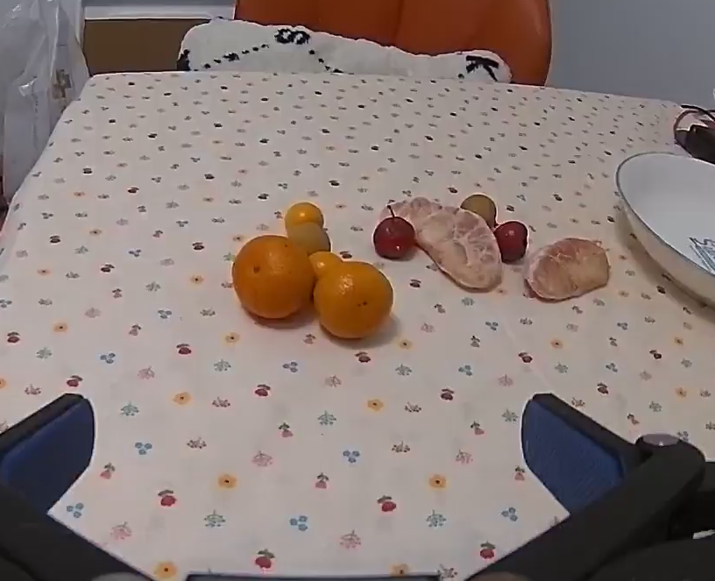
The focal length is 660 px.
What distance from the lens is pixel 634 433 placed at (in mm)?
307

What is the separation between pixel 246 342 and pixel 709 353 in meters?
0.279

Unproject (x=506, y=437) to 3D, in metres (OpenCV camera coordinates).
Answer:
(0.071, 0.070, 0.297)

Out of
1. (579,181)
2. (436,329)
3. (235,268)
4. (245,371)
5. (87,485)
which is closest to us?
(87,485)

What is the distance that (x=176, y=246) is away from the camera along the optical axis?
0.376 m

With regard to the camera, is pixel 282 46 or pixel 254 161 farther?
pixel 282 46

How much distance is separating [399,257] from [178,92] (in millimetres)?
291

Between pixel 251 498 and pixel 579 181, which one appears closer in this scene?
pixel 251 498

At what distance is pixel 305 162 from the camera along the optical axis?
0.482m

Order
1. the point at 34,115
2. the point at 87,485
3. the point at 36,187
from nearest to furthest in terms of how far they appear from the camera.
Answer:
the point at 87,485, the point at 36,187, the point at 34,115

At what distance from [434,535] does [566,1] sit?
6.060ft

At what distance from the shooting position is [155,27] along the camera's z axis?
158.7cm

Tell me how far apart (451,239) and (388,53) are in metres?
0.579

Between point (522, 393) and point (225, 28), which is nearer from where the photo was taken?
point (522, 393)

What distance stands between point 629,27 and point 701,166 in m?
1.189

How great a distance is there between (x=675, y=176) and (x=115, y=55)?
1.534 metres

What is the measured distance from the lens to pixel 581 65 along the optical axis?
1.702 metres

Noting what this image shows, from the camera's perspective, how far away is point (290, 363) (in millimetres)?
317

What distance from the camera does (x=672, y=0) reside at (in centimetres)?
130.4

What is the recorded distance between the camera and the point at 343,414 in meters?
0.295

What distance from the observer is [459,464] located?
281mm

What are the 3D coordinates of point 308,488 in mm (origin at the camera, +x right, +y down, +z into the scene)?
(-19, 82, 260)

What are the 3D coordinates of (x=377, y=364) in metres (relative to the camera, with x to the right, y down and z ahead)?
(0.010, 0.037, 0.324)
